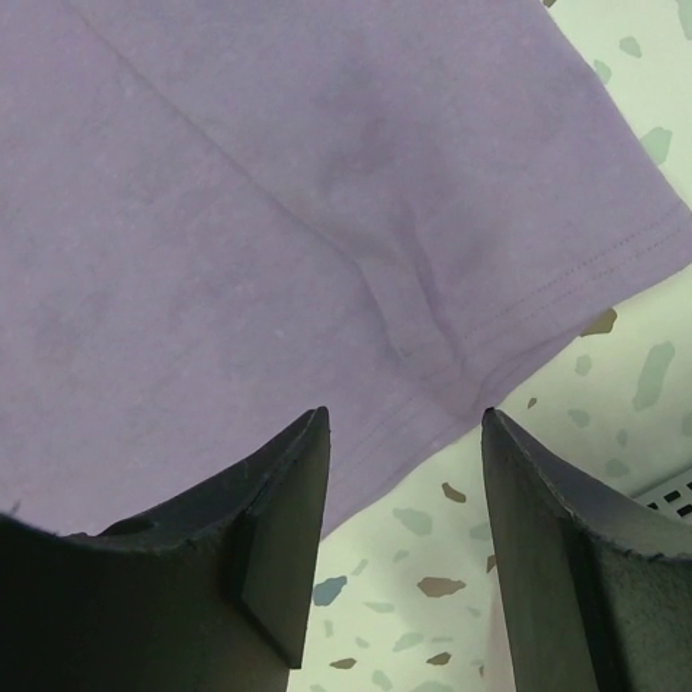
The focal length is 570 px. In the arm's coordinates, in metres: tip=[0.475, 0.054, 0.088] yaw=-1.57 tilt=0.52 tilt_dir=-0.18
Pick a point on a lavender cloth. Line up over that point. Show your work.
Lavender cloth: pixel (227, 216)
Spot straight below the gripper: (385, 333)
Error right in the picture ≈ -0.055 m
Error up in the picture ≈ 0.044 m
Picture right, in the arm's axes = (cos(yaw), sin(yaw)) = (cos(-1.57), sin(-1.57)) = (0.001, -1.000)
Picture up, in the arm's axes = (-sin(yaw), cos(yaw)) = (1.000, 0.001)
Move = error right * picture right + error up * picture up = -0.055 * (0.001, -1.000) + 0.044 * (1.000, 0.001) = (0.044, 0.055) m
New position = tip + move = (0.475, 0.054) + (0.044, 0.055) = (0.519, 0.109) m
Distance to move = sqrt(0.044^2 + 0.055^2) = 0.070 m
Lined up before moving (within 0.02 m)? 0.070 >= 0.02, so no
